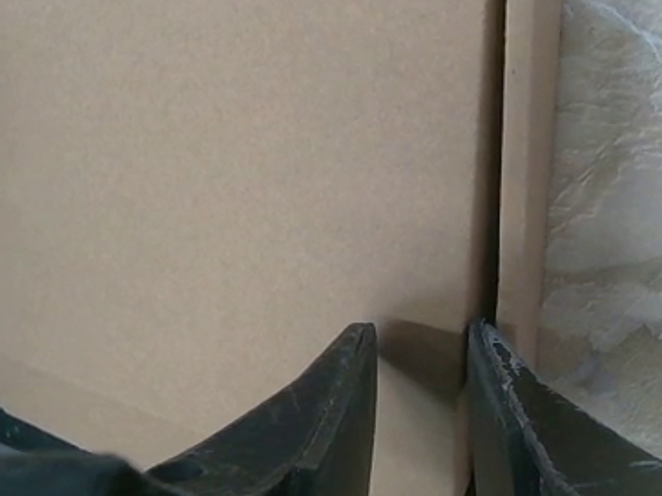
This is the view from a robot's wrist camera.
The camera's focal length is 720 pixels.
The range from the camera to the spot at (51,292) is 221 mm.
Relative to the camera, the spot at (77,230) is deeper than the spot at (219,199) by 34 mm.
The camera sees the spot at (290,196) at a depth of 159 mm.
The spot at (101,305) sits 209 mm from the camera.
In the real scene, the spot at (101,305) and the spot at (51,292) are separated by 22 mm, point to point.
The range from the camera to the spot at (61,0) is 183 mm.
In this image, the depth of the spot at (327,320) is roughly 161 mm.
